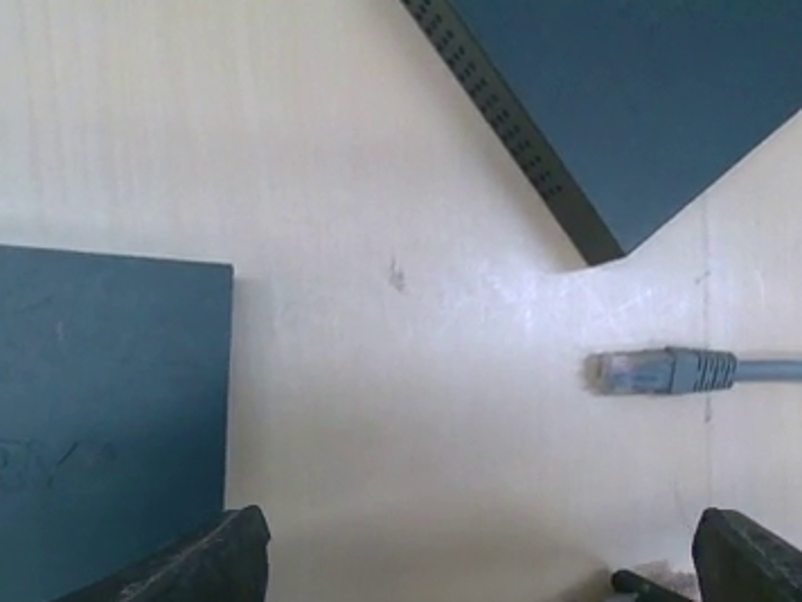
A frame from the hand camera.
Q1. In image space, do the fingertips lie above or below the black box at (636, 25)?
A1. below

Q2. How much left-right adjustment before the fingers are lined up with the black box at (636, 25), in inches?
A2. 1.6 in right

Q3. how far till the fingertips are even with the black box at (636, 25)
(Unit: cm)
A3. 15.5 cm

